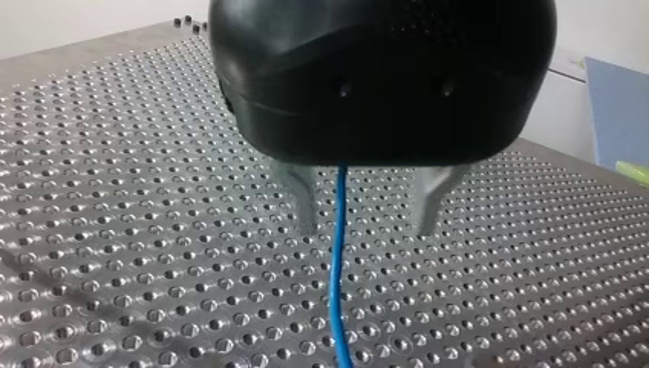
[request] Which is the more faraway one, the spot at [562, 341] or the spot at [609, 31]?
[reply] the spot at [609, 31]
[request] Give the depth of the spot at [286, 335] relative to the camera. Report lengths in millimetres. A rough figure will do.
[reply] 261 mm
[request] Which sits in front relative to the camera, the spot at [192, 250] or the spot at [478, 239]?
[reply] the spot at [192, 250]
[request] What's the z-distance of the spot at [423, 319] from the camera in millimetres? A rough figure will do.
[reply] 306 mm
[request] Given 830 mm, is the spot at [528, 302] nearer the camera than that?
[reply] yes
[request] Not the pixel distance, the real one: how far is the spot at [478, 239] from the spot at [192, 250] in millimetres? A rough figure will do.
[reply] 243 mm
